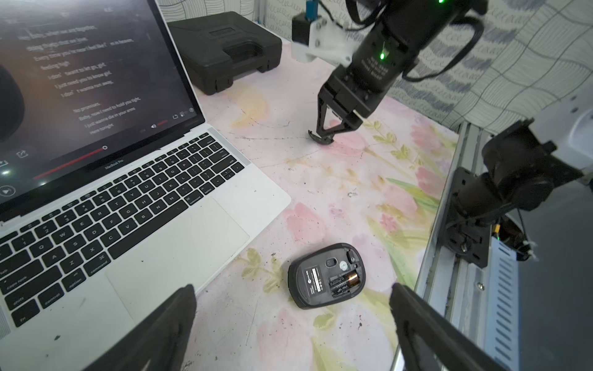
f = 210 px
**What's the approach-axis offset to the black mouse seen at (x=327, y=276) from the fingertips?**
11.0 centimeters

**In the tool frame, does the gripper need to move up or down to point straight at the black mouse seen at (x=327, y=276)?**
Down

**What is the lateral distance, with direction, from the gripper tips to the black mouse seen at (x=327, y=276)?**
Right by 4.1 centimeters

